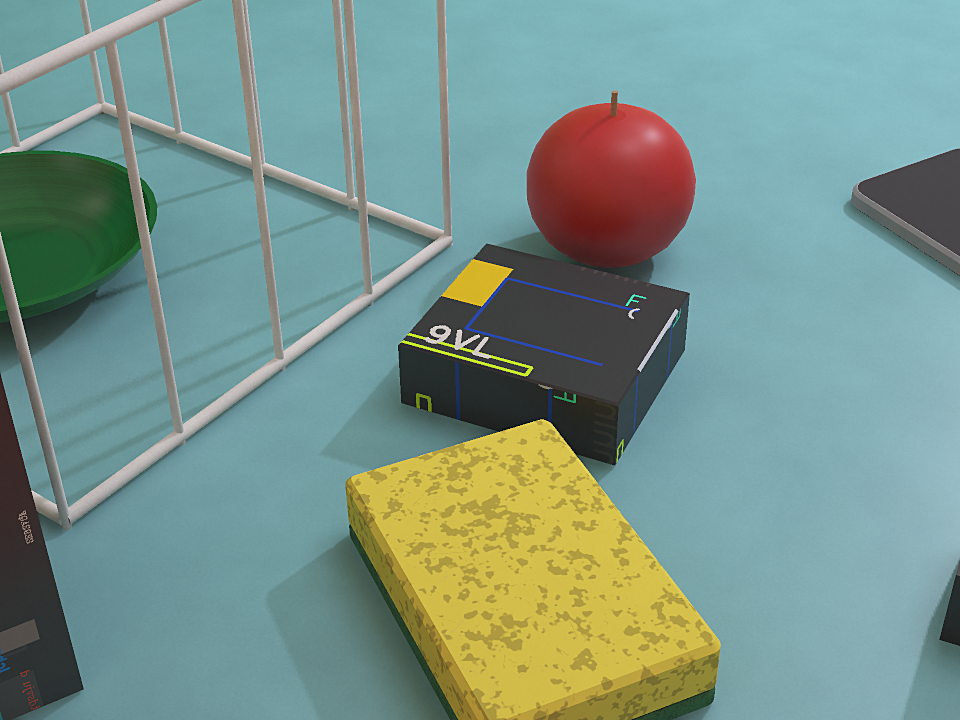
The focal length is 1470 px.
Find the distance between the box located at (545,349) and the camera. Looks like 51.4 cm.
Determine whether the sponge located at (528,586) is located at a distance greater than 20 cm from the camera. yes
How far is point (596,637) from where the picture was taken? About 41.0 cm.
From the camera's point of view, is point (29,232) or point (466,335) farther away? Point (29,232).
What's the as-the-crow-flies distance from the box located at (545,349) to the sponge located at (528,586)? Looks like 11.3 cm.
